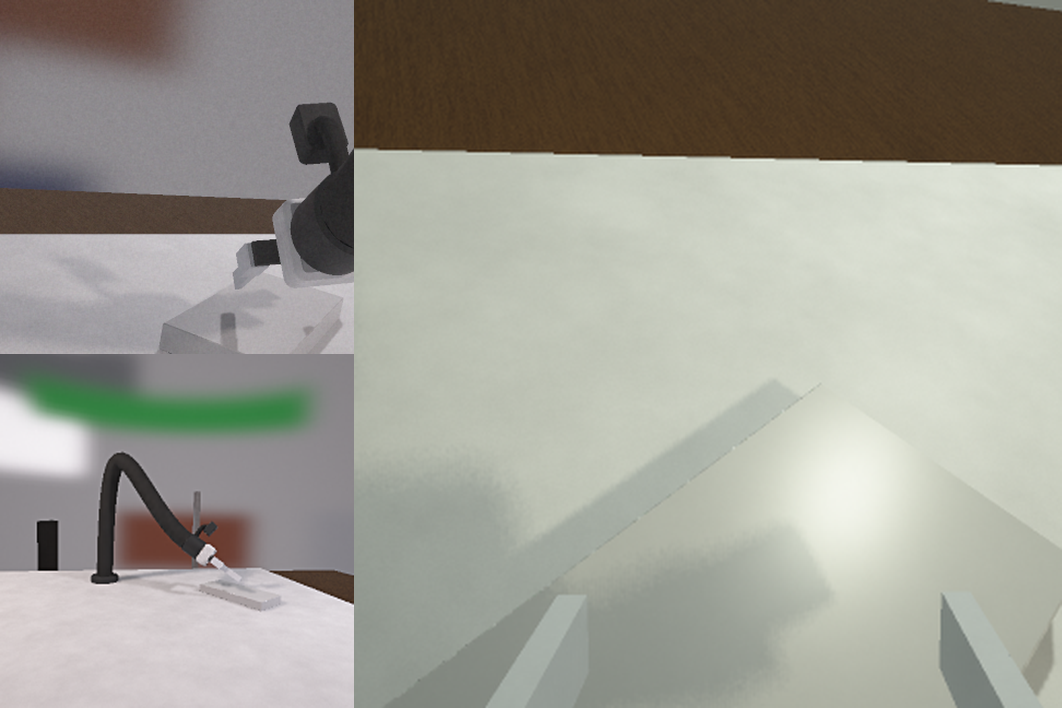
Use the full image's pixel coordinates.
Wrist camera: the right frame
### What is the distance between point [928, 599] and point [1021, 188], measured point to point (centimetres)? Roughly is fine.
approx 34 cm

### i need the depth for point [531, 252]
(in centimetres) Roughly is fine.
Looks like 31 cm.

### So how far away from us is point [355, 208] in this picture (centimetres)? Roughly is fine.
It's about 32 cm away.

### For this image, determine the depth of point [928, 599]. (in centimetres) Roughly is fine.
19 cm or so.

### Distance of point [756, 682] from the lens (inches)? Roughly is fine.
It's about 6 in away.

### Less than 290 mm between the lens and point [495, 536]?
yes

